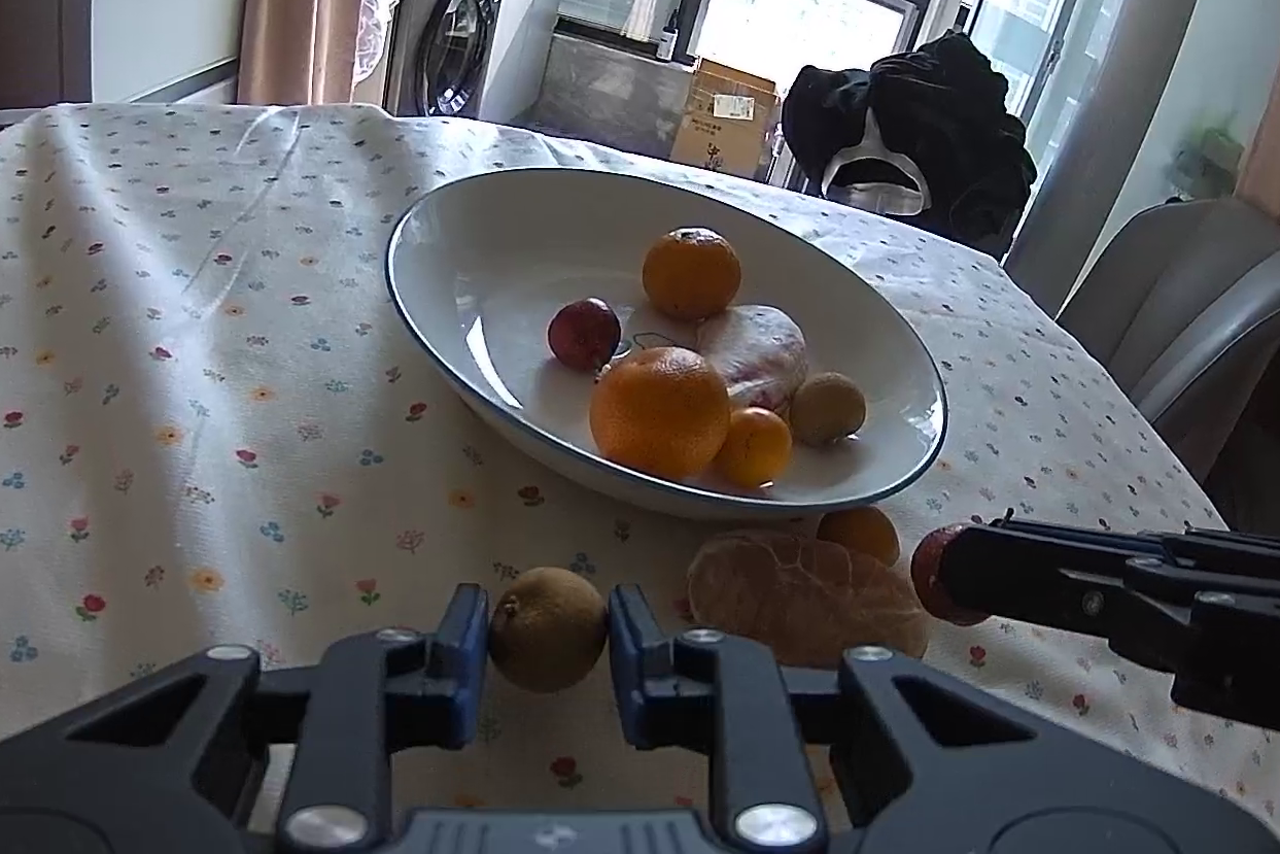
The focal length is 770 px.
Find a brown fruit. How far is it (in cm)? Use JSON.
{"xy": [546, 642], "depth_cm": 13.4}
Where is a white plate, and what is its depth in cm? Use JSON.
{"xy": [494, 251], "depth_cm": 29.6}
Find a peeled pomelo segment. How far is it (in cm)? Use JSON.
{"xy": [757, 349], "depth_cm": 27.1}
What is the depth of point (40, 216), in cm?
28.0
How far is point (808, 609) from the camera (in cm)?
19.5
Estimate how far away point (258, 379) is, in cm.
24.0
